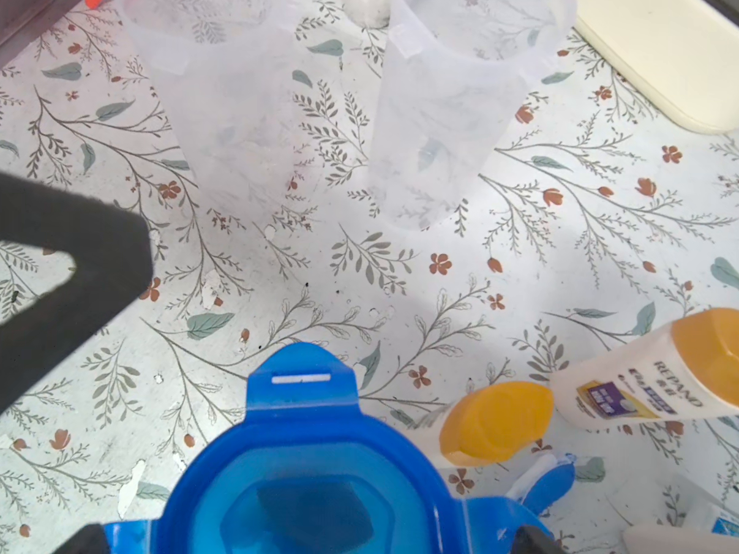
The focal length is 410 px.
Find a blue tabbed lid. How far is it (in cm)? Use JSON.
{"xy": [300, 416], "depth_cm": 11.5}
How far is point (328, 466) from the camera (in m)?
0.113
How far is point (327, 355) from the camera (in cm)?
12.8
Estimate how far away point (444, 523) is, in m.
0.110
